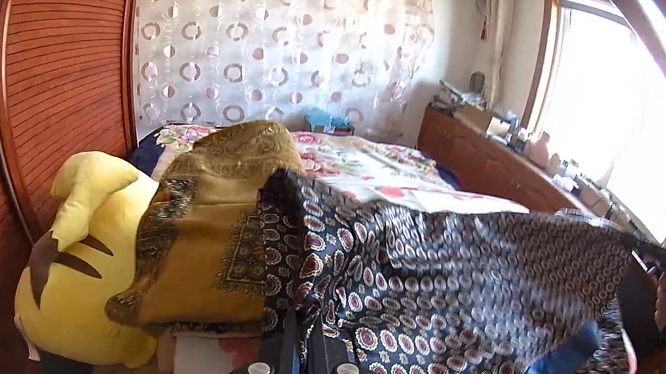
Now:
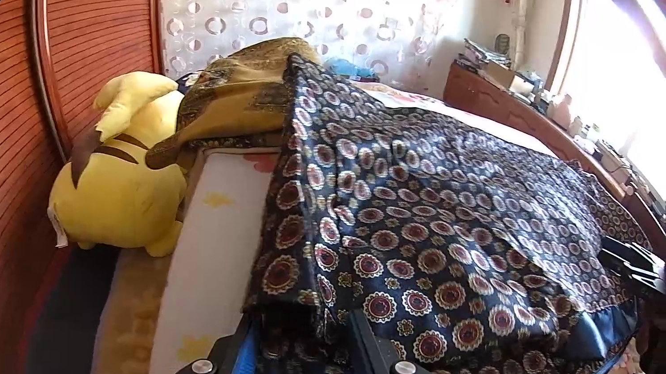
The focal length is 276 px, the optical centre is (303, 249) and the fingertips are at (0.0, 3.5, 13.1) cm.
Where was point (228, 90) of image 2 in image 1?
[192, 229]
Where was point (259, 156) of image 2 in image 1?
[236, 343]
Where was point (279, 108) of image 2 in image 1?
[256, 288]
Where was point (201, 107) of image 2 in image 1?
[162, 248]
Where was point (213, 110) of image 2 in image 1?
[176, 273]
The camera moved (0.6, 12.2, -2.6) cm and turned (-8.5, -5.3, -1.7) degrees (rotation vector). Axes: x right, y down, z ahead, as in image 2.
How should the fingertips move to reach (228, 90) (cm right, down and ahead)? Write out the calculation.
Same point in image 1: (192, 229)
Lens distortion: too large to triangulate
Estimated depth ≈ 26.0 cm
Right of the camera ≈ -8.3 cm
Down from the camera ≈ -17.6 cm
From the fingertips = (right, down, depth) - fingertips = (-8.3, -17.6, 26.0) - (0.0, 3.5, 13.1) = (-8.3, -21.1, 12.9) cm
Is that point where the fingertips would close? no
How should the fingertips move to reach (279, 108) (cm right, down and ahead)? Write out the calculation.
Same point in image 1: (256, 288)
Lens distortion: too large to triangulate
Estimated depth ≈ 21.9 cm
Right of the camera ≈ -2.1 cm
Down from the camera ≈ -12.4 cm
From the fingertips = (right, down, depth) - fingertips = (-2.1, -12.4, 21.9) - (0.0, 3.5, 13.1) = (-2.1, -15.9, 8.8) cm
Is that point where the fingertips would close? no
